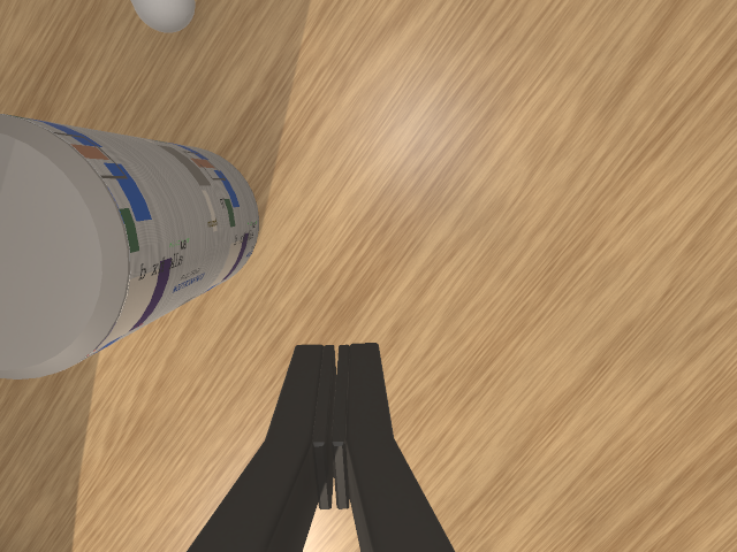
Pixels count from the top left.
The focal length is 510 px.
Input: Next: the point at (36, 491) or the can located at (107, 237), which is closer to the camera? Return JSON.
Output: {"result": "can located at (107, 237)"}
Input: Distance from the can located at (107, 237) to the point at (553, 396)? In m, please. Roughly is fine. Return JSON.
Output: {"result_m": 0.21}
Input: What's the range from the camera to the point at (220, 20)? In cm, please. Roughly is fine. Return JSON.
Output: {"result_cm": 22}
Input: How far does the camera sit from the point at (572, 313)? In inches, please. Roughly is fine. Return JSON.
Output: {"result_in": 9}
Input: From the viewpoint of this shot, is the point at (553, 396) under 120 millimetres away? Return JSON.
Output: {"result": false}
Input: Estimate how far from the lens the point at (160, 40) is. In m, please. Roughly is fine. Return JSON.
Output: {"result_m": 0.23}
